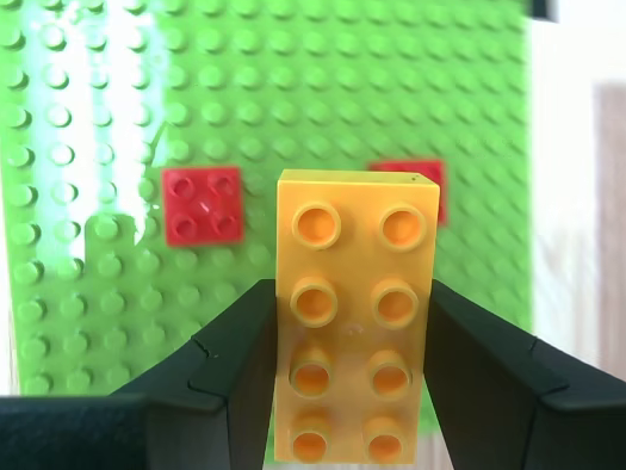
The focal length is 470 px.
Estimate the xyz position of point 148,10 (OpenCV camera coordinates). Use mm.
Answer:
(-72, -98, 200)

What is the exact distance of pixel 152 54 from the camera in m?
0.203

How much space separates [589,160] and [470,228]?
8.8 cm

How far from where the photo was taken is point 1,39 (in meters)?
0.183

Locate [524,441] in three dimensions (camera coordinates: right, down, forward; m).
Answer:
(0.028, 0.028, 0.064)

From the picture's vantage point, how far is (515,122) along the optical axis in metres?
0.255

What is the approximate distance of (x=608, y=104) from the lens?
271mm

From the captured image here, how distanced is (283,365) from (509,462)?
0.158 feet

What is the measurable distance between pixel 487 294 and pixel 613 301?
0.090 meters

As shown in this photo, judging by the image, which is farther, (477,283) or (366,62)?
(477,283)

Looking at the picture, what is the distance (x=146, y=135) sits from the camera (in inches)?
8.09

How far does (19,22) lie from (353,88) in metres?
0.147

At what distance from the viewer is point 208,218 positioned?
0.199m

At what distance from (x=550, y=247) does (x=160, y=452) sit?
0.903ft

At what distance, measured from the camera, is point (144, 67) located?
0.202 meters

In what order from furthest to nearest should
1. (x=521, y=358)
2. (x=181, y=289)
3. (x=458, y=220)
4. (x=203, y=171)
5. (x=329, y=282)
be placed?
(x=458, y=220) > (x=181, y=289) > (x=203, y=171) > (x=329, y=282) > (x=521, y=358)

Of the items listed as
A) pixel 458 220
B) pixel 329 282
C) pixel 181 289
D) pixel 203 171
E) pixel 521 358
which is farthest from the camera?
pixel 458 220

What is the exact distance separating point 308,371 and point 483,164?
0.621 ft

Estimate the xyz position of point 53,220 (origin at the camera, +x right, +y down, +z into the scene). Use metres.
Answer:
(-0.111, -0.006, 0.199)

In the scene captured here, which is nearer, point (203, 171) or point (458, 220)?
point (203, 171)

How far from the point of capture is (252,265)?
8.85 inches

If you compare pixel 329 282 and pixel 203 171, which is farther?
pixel 203 171

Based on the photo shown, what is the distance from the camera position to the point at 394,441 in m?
0.107
